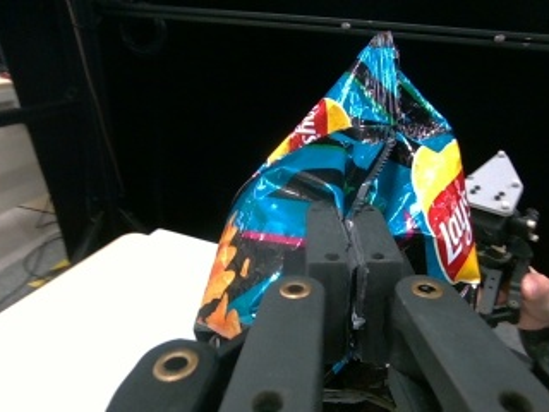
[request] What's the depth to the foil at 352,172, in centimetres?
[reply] About 12.5 cm from the camera.
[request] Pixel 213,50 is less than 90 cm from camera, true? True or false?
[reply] false
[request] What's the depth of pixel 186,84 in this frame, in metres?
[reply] It's 1.365 m away.
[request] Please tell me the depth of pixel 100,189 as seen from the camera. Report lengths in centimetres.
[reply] Around 148.6 cm.
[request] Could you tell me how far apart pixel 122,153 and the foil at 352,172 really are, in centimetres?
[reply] Somewhere around 150.9 cm.
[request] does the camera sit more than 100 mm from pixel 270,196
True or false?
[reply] true
